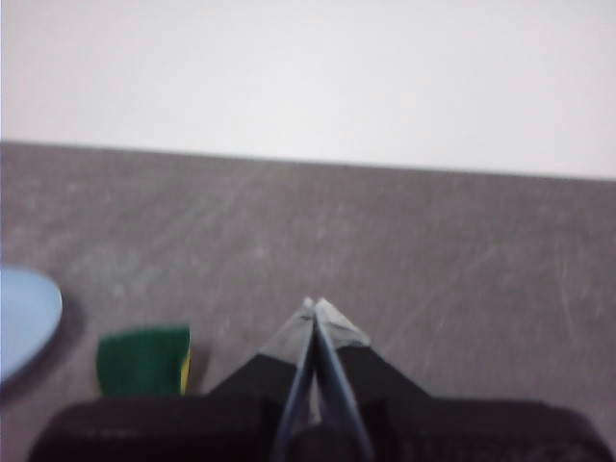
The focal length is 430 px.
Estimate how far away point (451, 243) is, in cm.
54.5
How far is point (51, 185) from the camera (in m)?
0.700
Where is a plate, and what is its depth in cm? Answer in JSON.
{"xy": [24, 319], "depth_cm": 40.0}
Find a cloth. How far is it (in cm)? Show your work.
Location: (145, 361)
Opposite edges: (96, 360), (190, 360)
Size in the image = 190 - 96 = 94 px
Actual size ≈ 6.7 cm
Distance = focal length * actual size / size in the image = 430 * 6.7 / 94 = 30.6 cm
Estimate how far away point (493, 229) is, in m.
0.579
